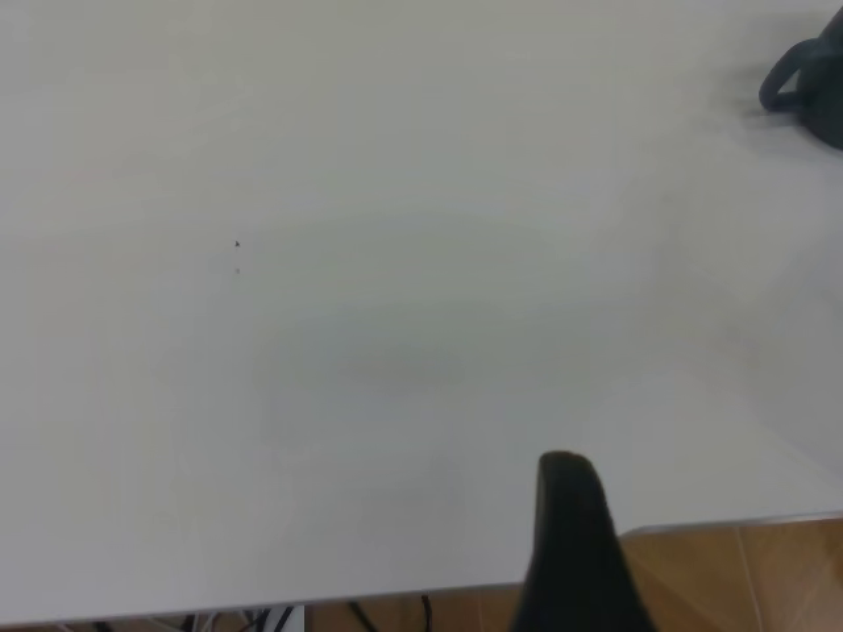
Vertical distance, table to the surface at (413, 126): 0.000 meters
